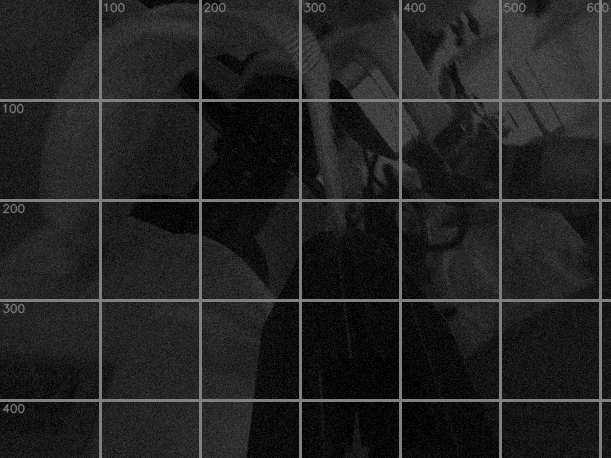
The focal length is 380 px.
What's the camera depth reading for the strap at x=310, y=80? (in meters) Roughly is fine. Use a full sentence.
Looking through the camera, the strap at x=310, y=80 is about 0.08 meters away.
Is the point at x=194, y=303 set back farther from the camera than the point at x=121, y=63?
yes
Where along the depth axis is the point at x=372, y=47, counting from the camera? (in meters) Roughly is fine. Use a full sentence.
The point at x=372, y=47 lies at roughly 0.12 meters from the camera.
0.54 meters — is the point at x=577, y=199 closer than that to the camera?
yes
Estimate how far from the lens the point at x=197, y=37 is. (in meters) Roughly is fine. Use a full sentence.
Along the camera's viewing axis, the point at x=197, y=37 is 0.09 meters out.
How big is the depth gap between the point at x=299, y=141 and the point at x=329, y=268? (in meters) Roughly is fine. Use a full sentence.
Compared with the point at x=329, y=268, the point at x=299, y=141 is farther from the lens by 0.09 meters.
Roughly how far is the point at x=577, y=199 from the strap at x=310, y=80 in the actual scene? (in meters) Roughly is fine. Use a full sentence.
The Euclidean distance from the point at x=577, y=199 to the strap at x=310, y=80 measures 0.30 meters.
